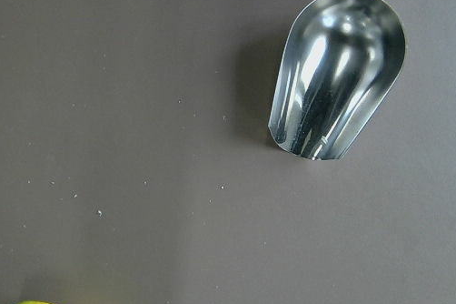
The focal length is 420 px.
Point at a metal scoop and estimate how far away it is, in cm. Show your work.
Location: (339, 70)
Edge pixels: (307, 5), (404, 37)
Size in pixels = sqrt((404 - 307)**2 + (37 - 5)**2) = 102 px
True size ~ 8.2 cm
Depth = focal length * true size / size in pixels = 420 * 8.2 / 102 = 33.8 cm
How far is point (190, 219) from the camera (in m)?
0.38
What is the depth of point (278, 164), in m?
0.38
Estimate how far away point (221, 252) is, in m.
0.37
